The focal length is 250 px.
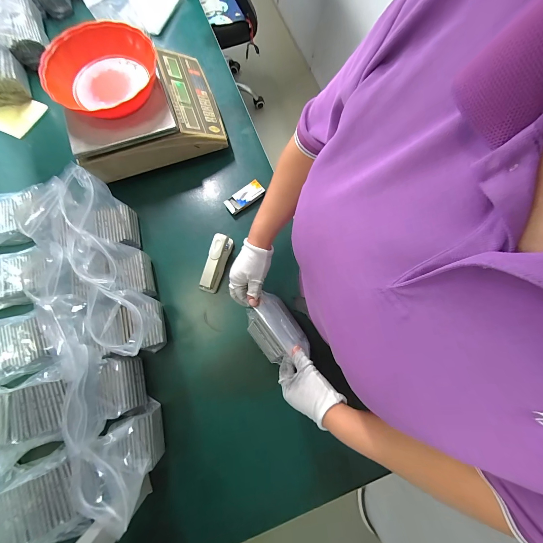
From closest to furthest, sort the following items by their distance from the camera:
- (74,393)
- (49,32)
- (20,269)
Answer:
1. (74,393)
2. (20,269)
3. (49,32)

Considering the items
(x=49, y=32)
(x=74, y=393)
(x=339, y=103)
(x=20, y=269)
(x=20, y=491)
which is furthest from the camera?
(x=49, y=32)

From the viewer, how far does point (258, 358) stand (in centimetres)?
53.5

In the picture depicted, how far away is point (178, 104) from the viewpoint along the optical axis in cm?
53.8

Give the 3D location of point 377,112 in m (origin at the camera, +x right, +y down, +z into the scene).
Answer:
(0.083, -0.124, 0.195)

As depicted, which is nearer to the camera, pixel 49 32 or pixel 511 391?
pixel 511 391

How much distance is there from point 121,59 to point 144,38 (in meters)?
0.075

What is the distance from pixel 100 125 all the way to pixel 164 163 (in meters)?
0.128

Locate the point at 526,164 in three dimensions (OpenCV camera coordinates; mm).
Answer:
(134, -56, 131)

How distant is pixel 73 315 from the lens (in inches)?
16.25

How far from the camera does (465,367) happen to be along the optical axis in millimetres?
178

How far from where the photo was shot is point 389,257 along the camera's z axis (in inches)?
7.81

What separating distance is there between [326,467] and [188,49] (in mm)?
1073

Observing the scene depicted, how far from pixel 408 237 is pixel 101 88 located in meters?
0.646

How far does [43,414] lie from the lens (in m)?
0.413

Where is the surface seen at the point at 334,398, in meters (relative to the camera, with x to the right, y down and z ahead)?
(0.088, 0.175, 0.343)

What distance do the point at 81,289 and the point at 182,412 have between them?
0.969 feet

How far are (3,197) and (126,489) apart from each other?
62.8 cm

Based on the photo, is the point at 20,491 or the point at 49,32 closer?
the point at 20,491

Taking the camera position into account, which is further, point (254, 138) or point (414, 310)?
point (254, 138)

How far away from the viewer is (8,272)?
49.6 centimetres

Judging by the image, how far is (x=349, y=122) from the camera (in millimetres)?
212

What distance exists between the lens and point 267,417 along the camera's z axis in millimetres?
499
